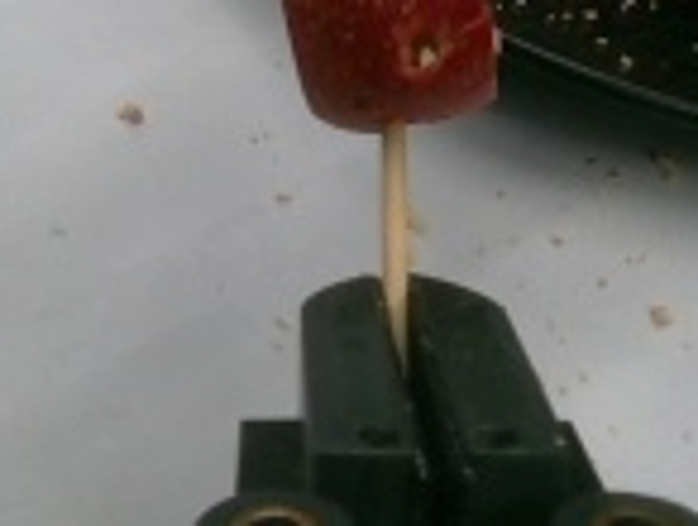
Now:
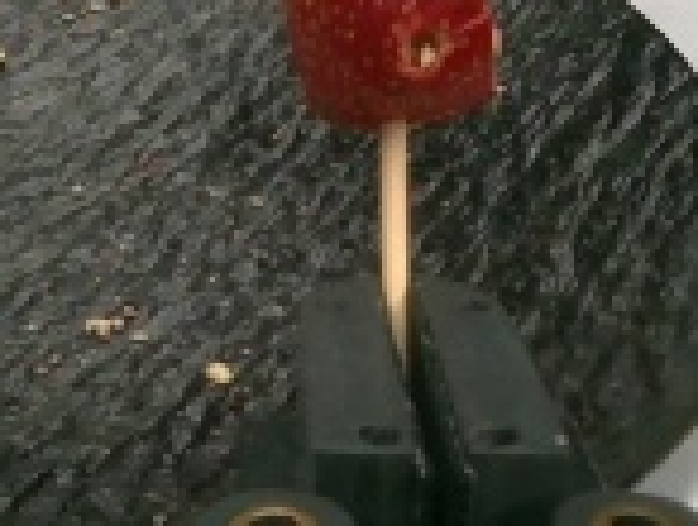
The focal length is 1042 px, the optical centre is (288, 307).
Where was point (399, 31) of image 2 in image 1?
moved
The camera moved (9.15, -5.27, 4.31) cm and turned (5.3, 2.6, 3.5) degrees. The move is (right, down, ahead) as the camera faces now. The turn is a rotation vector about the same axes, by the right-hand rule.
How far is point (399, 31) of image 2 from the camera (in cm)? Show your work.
Same point in image 1: it moved, so can't triangulate
Depth ~ 9.3 cm
